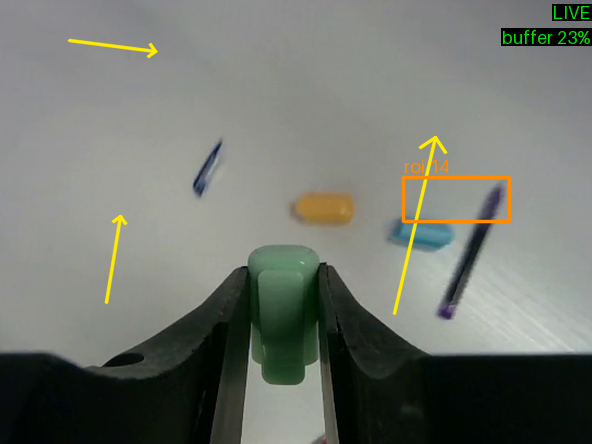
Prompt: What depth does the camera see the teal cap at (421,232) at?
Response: The teal cap at (421,232) sits about 32.3 cm away.

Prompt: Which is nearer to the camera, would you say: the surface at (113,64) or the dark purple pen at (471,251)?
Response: The dark purple pen at (471,251) is closest.

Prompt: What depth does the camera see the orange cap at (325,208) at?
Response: 33.4 cm.

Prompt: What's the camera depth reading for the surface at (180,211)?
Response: About 35.8 cm from the camera.

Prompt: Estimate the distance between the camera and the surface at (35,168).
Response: It's roughly 37.5 cm from the lens.

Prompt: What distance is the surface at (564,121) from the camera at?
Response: About 34.8 cm.

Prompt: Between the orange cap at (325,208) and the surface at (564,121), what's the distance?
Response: About 21.1 cm.

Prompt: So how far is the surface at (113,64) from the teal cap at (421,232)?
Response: The distance is about 30.7 cm.

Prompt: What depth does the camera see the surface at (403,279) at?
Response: It's roughly 33.4 cm from the lens.

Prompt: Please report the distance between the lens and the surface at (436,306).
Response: Its depth is about 32.8 cm.

